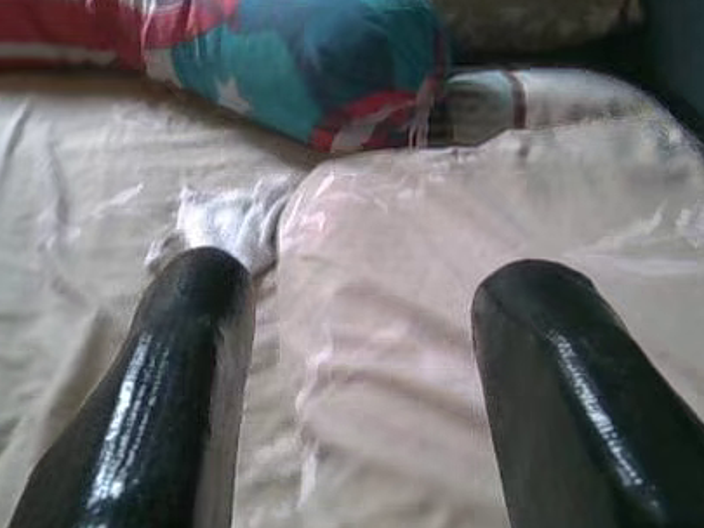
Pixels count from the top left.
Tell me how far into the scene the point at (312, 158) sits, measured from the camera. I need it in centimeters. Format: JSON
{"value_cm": 82.1}
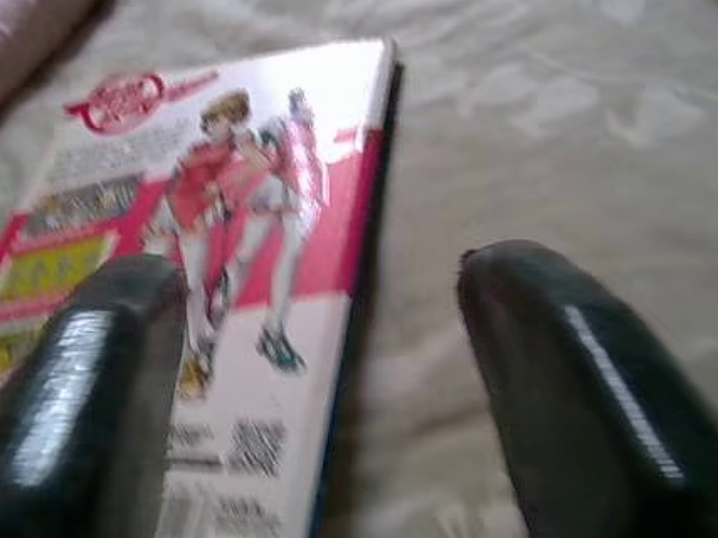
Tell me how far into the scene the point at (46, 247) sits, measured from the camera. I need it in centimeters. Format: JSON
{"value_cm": 23.1}
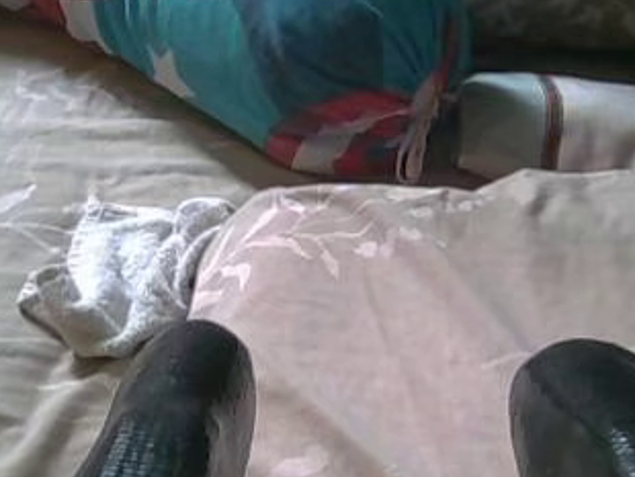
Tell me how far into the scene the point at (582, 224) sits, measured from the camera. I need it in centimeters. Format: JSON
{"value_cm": 50.6}
